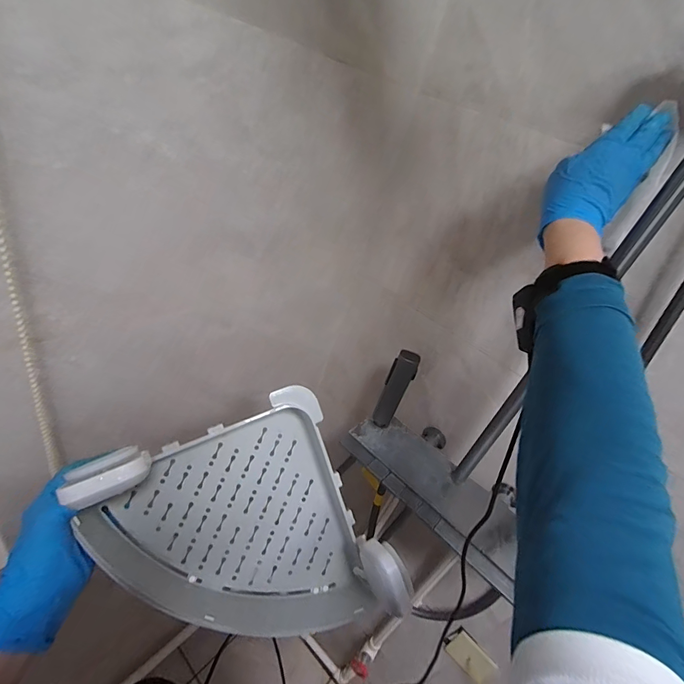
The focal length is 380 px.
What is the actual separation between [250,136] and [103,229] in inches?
7.13

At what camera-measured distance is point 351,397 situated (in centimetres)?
83.4

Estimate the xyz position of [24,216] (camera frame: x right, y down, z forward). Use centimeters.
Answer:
(-25.6, -10.2, 30.5)

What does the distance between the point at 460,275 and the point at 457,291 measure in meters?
0.03

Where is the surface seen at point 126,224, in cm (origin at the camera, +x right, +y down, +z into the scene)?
(-21.3, -11.7, 37.3)

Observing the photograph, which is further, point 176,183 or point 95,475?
point 176,183

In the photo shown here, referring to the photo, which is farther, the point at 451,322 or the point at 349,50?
the point at 451,322

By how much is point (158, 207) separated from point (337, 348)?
1.623ft

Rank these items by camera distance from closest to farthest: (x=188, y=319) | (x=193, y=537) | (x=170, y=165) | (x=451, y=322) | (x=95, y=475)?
(x=95, y=475)
(x=170, y=165)
(x=193, y=537)
(x=188, y=319)
(x=451, y=322)

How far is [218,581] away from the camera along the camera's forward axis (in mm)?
421

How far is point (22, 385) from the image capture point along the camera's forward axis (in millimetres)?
381

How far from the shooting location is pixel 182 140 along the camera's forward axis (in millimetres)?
365

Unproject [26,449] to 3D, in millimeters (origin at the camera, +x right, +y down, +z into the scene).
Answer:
(-353, 120, 422)

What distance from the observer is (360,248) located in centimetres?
68.3

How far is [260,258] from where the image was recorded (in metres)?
0.52

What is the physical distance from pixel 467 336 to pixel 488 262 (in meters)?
0.12

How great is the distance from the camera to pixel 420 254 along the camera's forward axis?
25.08 inches

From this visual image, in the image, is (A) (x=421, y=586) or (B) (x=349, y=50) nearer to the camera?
(B) (x=349, y=50)

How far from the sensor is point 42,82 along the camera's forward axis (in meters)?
0.27

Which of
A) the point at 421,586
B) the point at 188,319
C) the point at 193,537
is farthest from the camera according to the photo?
the point at 421,586

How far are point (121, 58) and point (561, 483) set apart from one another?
44.2 cm

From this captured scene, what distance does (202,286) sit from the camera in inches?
18.93

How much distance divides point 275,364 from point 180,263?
29.6 cm
